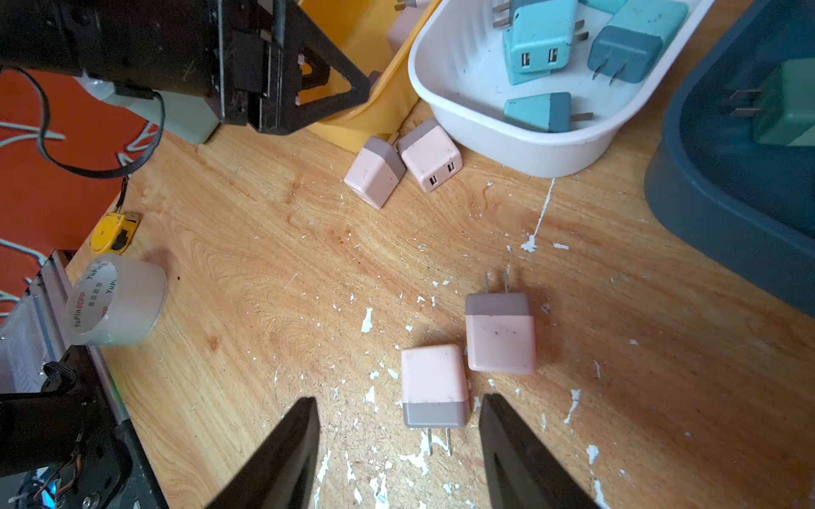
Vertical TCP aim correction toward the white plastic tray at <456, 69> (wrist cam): Up.
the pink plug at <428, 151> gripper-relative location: Right: 0.02 meters, up: 0.05 meters and forward: 0.19 meters.
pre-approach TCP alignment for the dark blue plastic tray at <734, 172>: Right: 0.21 meters and up: 0.05 meters.
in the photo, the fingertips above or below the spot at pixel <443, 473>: Above.
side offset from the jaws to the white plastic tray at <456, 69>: Right: 0.05 meters.
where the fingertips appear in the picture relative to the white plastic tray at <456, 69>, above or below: Below.
